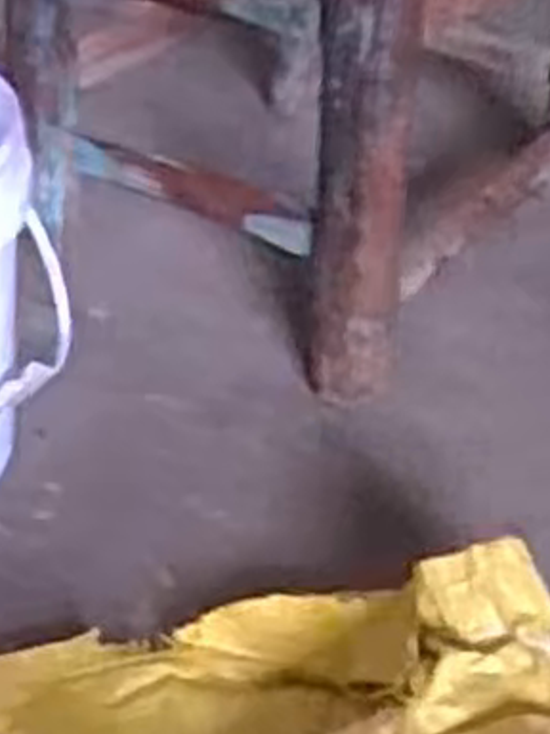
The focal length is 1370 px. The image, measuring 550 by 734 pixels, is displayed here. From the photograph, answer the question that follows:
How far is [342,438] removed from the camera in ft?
2.517

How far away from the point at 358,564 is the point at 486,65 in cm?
45.2

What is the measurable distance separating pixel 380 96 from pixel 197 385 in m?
0.211

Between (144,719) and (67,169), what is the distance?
376 mm

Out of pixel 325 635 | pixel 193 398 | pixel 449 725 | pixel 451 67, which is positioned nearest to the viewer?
pixel 449 725

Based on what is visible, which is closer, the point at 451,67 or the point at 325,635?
the point at 325,635

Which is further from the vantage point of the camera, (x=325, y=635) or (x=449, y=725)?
(x=325, y=635)

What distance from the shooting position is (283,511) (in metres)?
0.732

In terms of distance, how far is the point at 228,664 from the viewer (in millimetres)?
629

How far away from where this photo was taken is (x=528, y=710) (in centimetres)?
55.7

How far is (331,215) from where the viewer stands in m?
0.741

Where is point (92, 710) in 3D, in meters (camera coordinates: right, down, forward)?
(-0.082, 0.154, 0.610)

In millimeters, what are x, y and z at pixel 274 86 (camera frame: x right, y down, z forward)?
(-1, -223, 1093)

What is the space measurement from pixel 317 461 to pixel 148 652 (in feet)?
0.559

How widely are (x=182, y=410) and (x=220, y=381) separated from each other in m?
0.030

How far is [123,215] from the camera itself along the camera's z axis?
33.93 inches

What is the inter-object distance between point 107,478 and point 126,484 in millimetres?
13

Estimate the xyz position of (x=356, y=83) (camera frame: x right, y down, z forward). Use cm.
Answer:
(4.1, -14.5, 70.3)

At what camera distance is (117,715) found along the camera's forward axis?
61.0 centimetres

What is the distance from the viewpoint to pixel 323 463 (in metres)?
0.753

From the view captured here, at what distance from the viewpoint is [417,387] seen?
0.799 meters

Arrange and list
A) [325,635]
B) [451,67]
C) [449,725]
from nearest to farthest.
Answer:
[449,725] → [325,635] → [451,67]
